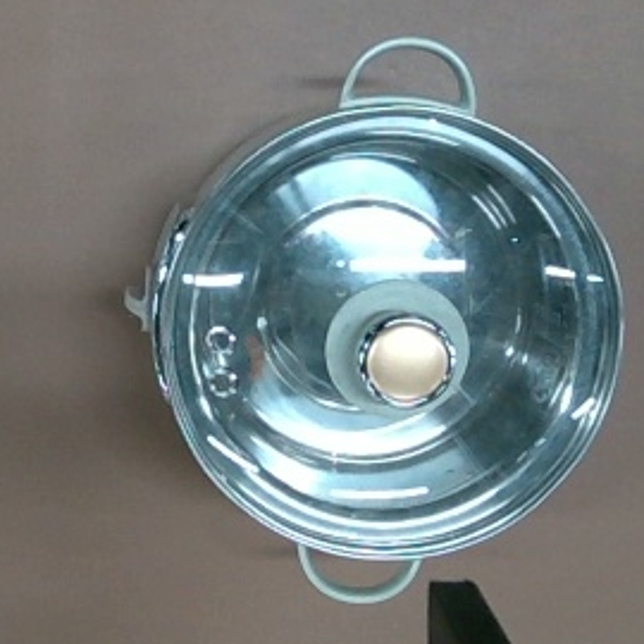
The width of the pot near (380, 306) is 9.5 inches.
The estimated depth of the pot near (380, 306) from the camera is 17.4 inches.
